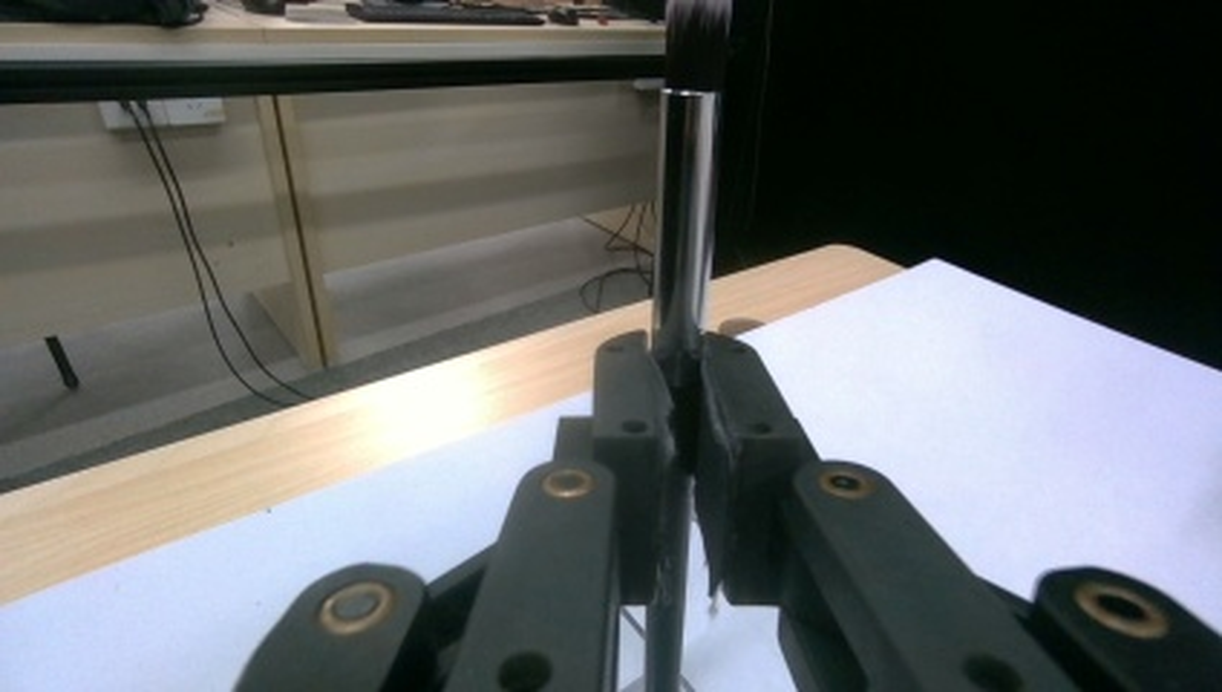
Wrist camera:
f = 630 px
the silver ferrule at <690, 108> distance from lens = 8.4 centimetres
